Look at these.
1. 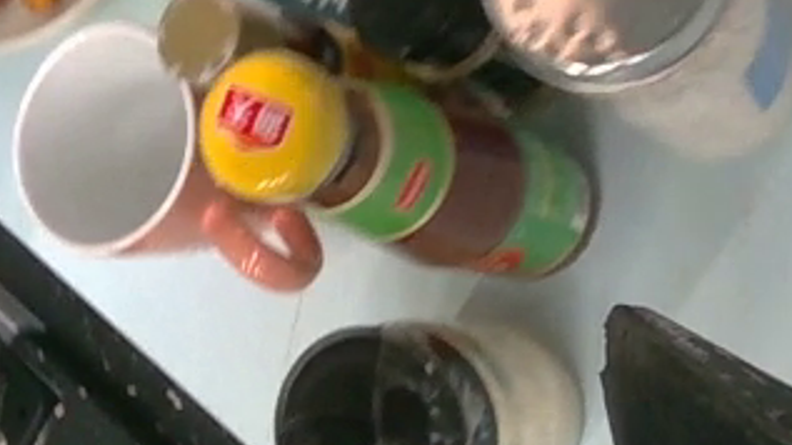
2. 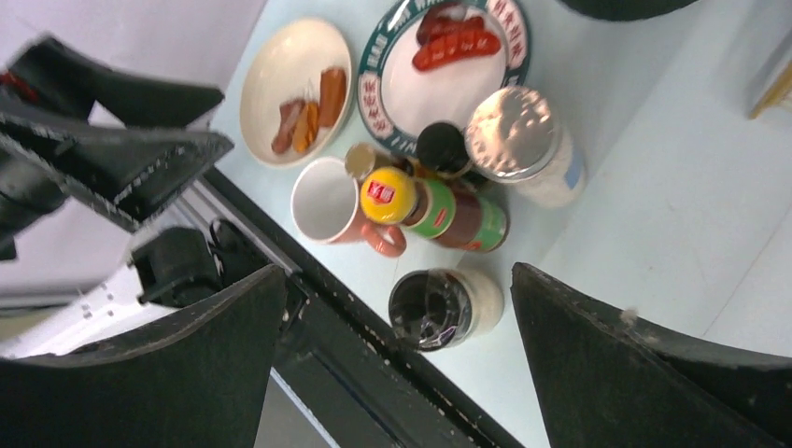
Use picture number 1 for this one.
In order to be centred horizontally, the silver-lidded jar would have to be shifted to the left.
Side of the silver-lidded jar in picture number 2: right.
